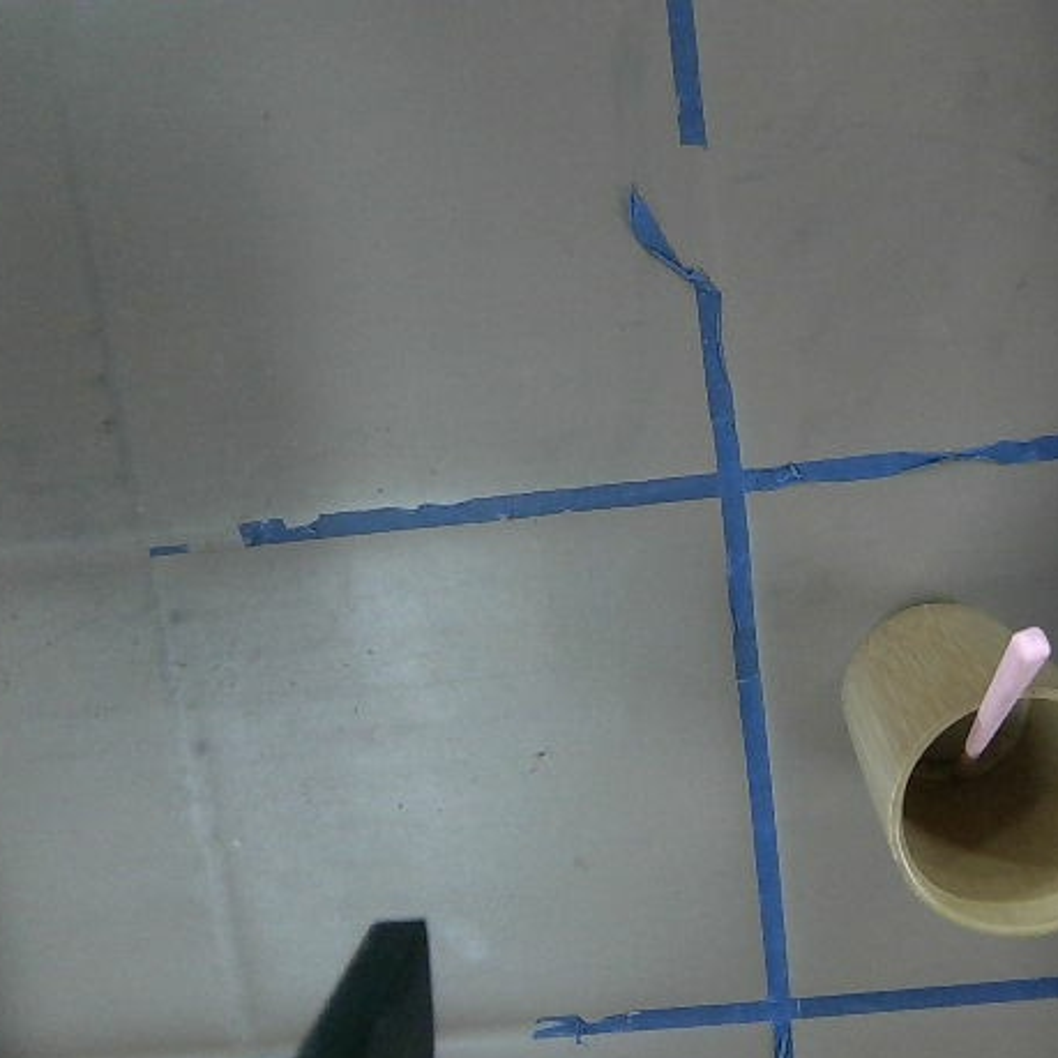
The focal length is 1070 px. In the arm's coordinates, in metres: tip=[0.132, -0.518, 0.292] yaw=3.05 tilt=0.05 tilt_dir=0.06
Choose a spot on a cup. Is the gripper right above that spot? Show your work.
Cup: at (1022, 842)
Going straight down, the gripper lands at: (734, 621)
Offset right in the picture ≈ 0.101 m
Offset up in the picture ≈ -0.069 m
Picture right, in the arm's axes = (cos(yaw), sin(yaw)) = (cos(3.05), sin(3.05)) = (-0.996, 0.091)
Picture up, in the arm's axes = (-sin(yaw), cos(yaw)) = (-0.091, -0.996)
Move = offset right × picture right + offset up × picture up = 0.101 × (-0.996, 0.091) + (-0.069) × (-0.091, -0.996) = (-0.094, 0.078) m
Target = tip + move = (0.132, -0.518) + (-0.094, 0.078) = (0.038, -0.440) m
Length of the move = √((-0.094)² + 0.078²) = 0.122 m
Lined up (within 0.02 m)? 0.122 ≥ 0.02, so no
